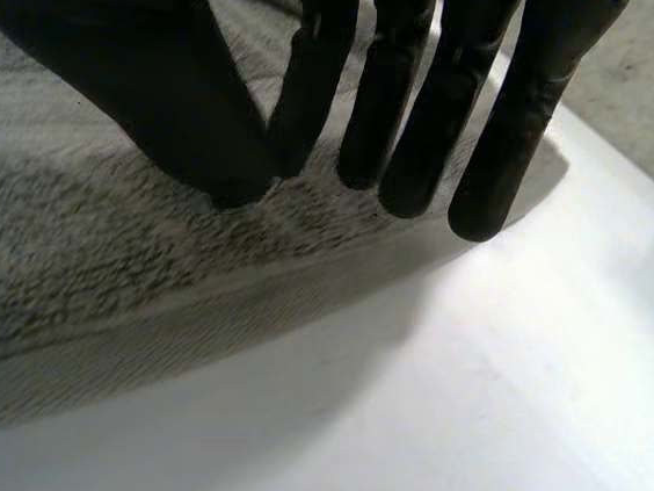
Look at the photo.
what's the gap in depth from point [487, 228] to point [645, 192]
Measure in inches. A rough figure will do. Digits only.
Answer: 14
Taking point [62, 441] as the closer one, how much farther is point [646, 196] (inches)? A rough figure will do. Digits only.
Answer: 15
What's the depth of point [28, 456] in this frame (inches)? A rough figure will do. Digits only.
Answer: 3
How far does point [49, 127] lie from the point of view of this shot (inches)? A rough figure will do. Digits only.
Answer: 5
Point [253, 352] is how far from the camera (inches)? A rough figure will do. Digits only.
Answer: 4
